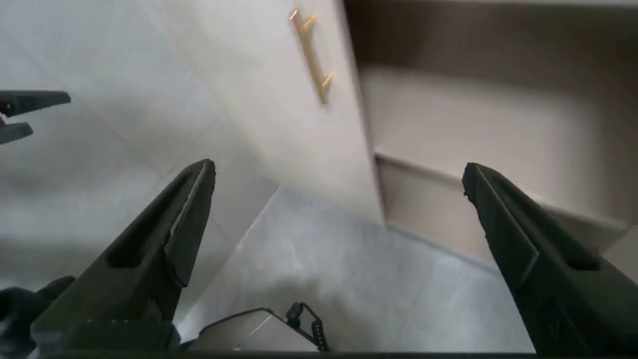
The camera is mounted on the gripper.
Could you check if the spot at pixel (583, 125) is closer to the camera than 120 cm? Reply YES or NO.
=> YES.
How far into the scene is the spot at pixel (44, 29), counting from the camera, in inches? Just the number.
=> 19.7
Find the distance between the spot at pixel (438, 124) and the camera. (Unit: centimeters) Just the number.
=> 62.9
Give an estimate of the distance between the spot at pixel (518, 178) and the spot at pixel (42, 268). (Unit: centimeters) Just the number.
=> 88.3
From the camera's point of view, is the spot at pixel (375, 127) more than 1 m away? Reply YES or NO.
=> NO.
